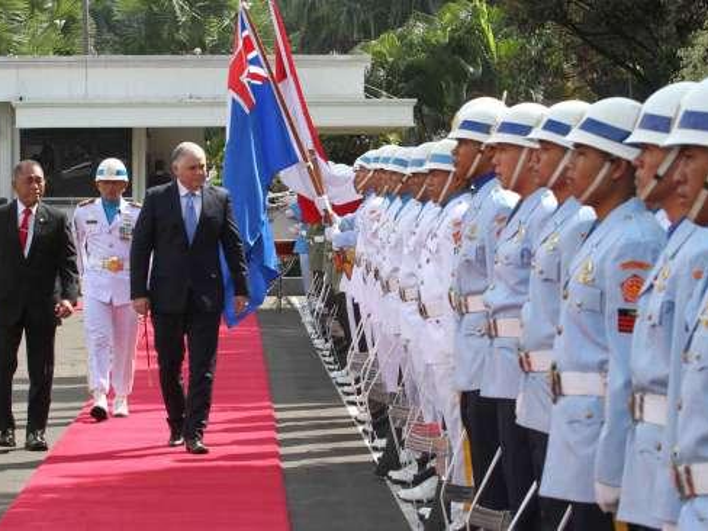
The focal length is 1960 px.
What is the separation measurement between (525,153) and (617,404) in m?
2.33

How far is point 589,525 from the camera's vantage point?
6.63 meters

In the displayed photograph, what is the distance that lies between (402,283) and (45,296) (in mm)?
2952

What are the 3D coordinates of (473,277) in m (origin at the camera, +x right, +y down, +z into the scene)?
(0.55, 0.06, 9.02)

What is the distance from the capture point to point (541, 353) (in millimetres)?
7297

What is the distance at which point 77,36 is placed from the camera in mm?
51760

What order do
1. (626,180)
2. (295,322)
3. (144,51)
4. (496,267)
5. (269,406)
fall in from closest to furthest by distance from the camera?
(626,180) < (496,267) < (269,406) < (295,322) < (144,51)

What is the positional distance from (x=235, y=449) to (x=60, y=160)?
88.9 feet

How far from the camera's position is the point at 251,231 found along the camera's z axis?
1628cm

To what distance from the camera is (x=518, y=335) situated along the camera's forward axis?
26.7ft

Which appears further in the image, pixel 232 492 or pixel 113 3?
pixel 113 3

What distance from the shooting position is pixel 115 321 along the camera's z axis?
15175mm

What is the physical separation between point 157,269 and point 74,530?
138 inches

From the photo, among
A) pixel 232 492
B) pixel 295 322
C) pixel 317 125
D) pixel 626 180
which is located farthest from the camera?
pixel 317 125

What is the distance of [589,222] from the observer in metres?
7.17

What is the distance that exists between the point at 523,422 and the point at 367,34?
56348mm

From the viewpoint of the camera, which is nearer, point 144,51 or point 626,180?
point 626,180

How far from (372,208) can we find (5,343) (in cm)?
340

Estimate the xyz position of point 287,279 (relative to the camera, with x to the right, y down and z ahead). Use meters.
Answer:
(-1.19, 0.25, 35.43)

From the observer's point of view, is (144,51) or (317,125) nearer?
(317,125)

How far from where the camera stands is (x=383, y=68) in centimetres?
4721

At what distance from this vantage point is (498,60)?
43482 mm

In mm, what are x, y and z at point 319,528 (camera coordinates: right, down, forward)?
(-177, 1368, 10176)
